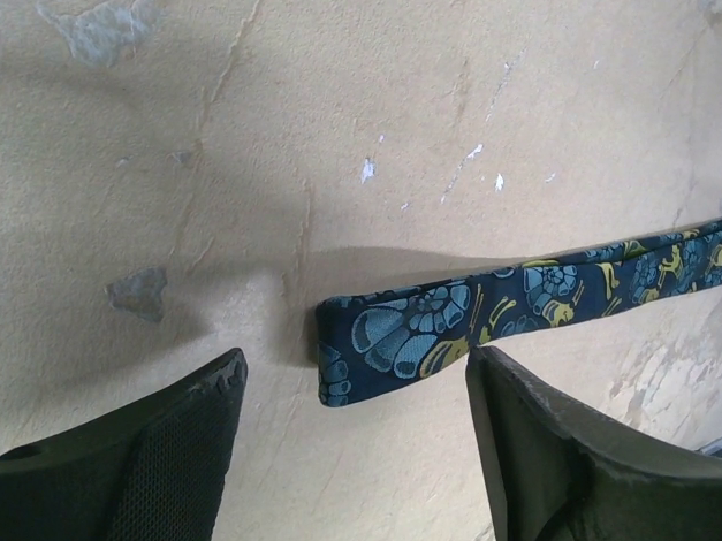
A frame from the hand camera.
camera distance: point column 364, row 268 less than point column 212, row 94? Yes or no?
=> no
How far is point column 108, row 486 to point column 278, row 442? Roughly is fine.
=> 0.12 m
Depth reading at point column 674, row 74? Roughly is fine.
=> 0.27 m
